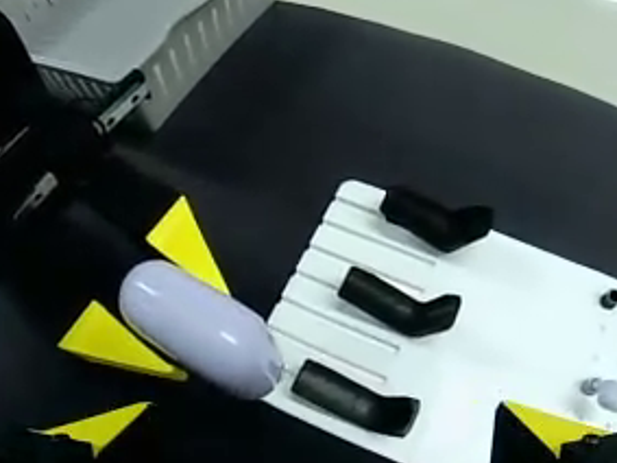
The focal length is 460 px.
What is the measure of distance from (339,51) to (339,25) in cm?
4.5

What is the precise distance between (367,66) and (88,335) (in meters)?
0.334

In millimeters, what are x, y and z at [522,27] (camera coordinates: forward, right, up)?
(1593, 845, 838)

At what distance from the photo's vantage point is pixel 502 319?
0.258 m

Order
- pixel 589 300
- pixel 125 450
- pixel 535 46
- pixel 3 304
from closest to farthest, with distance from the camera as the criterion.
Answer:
pixel 125 450
pixel 589 300
pixel 3 304
pixel 535 46

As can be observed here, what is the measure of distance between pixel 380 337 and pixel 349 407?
0.051m

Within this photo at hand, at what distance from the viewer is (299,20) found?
435 millimetres

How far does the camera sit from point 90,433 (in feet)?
0.280

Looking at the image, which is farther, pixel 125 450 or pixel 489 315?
pixel 489 315

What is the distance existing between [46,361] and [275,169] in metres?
0.220

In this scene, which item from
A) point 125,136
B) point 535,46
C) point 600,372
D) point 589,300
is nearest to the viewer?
point 600,372

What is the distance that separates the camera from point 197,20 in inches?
14.12

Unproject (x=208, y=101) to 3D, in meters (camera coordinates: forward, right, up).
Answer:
(0.387, -0.088, 0.113)

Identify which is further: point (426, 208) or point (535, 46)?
point (535, 46)

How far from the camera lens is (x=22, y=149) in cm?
16.2

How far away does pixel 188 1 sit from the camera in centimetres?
48.4

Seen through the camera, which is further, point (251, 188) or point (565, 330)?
point (251, 188)

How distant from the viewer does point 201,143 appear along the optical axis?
363 mm

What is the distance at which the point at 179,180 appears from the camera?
1.133 feet

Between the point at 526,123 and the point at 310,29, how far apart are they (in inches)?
8.82

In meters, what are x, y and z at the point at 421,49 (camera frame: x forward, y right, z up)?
(0.396, 0.102, 0.170)

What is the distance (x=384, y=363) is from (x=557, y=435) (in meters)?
0.174

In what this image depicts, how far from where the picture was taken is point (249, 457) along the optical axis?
0.788 feet
